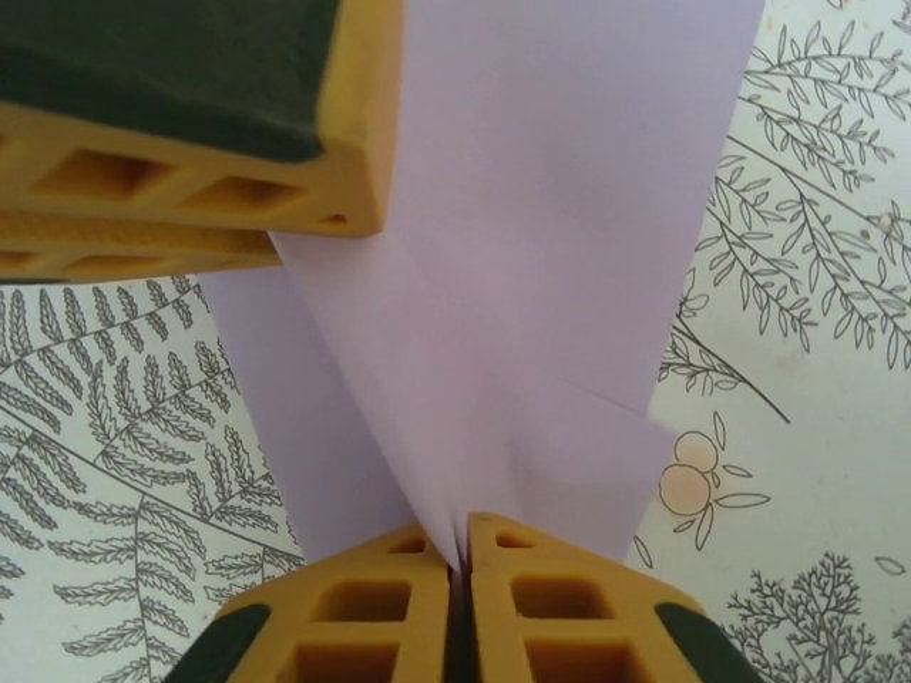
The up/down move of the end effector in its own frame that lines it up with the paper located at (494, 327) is 2.6 cm up.
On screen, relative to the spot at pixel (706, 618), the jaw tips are higher.
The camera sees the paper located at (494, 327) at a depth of 10.9 cm.
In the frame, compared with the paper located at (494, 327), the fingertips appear lower.
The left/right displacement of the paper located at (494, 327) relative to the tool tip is 0.7 cm right.
